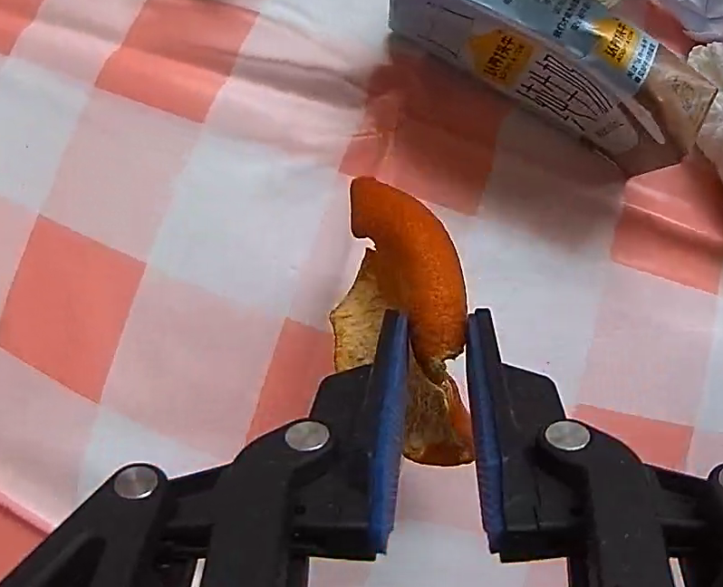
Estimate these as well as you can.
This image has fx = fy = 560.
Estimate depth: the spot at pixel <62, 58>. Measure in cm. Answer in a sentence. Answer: Relative to the camera, the spot at pixel <62, 58> sits at a depth of 20.6 centimeters.
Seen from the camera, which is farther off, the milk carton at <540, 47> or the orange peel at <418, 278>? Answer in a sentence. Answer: For the milk carton at <540, 47> versus the orange peel at <418, 278>, the deeper object is the milk carton.
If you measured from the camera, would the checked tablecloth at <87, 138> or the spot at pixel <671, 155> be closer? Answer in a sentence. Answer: Weighing the checked tablecloth at <87, 138> against the spot at pixel <671, 155> for camera distance, the nearer is the spot at pixel <671, 155>.
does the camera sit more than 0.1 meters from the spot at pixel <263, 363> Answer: Yes
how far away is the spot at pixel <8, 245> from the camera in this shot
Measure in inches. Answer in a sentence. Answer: In this image, the depth of the spot at pixel <8, 245> is roughly 7.7 inches.
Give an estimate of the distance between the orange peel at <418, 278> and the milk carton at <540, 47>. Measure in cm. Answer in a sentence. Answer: A string stretched from the orange peel at <418, 278> to the milk carton at <540, 47> would measure 9.5 centimeters.
